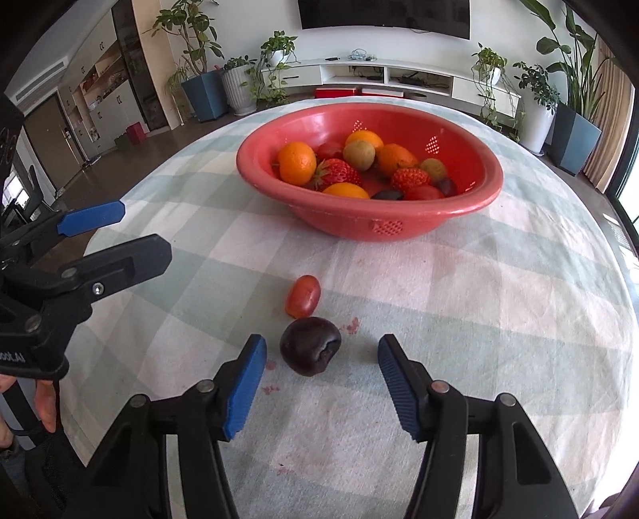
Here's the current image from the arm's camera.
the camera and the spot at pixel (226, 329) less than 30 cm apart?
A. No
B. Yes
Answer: B
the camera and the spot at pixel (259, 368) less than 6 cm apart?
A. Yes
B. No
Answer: B
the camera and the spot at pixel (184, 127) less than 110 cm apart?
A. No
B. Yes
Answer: A
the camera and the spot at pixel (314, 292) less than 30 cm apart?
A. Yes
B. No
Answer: A
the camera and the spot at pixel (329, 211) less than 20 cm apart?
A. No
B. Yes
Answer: B
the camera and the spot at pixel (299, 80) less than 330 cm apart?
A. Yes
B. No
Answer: A
